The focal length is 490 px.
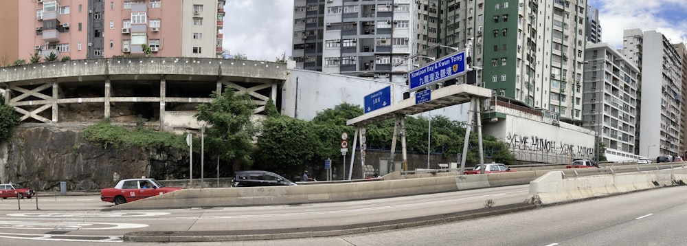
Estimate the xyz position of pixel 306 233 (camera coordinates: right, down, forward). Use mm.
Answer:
(-893, 2694, 11930)

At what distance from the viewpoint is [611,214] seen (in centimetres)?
1498

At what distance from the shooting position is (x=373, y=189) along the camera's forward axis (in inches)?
918

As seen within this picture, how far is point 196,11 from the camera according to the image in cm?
6700

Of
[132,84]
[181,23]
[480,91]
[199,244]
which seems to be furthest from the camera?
[181,23]

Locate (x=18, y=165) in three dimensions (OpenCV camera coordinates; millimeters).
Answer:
(-30602, 3983, 46312)

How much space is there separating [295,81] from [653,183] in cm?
3681

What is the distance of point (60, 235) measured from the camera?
12812 mm

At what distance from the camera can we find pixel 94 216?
1784cm

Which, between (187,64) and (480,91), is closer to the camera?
(480,91)

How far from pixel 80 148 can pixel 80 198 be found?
612 inches

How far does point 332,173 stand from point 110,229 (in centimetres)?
3476

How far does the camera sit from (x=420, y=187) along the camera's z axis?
82.0 ft

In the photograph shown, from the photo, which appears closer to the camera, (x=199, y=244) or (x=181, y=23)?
(x=199, y=244)

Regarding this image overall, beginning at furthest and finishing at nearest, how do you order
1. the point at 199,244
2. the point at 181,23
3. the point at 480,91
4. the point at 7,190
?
the point at 181,23, the point at 7,190, the point at 480,91, the point at 199,244

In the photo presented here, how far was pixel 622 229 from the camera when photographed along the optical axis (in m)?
12.2

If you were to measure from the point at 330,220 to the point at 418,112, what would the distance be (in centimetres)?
1871

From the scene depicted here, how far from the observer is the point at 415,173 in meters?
35.2

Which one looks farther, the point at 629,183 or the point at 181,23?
the point at 181,23

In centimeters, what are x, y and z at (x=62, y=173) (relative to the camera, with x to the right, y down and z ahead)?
(-2524, 454, 4419)

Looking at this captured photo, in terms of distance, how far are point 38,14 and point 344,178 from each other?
53061mm

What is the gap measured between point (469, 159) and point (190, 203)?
42.5 metres

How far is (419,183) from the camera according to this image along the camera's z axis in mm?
24969
